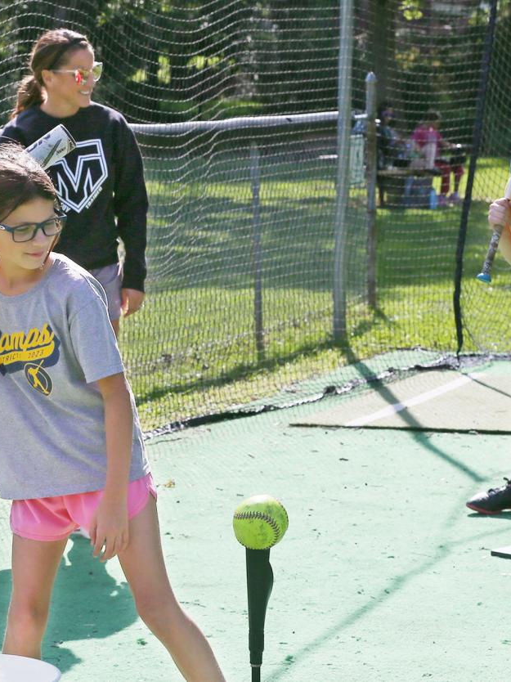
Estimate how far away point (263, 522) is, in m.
2.838
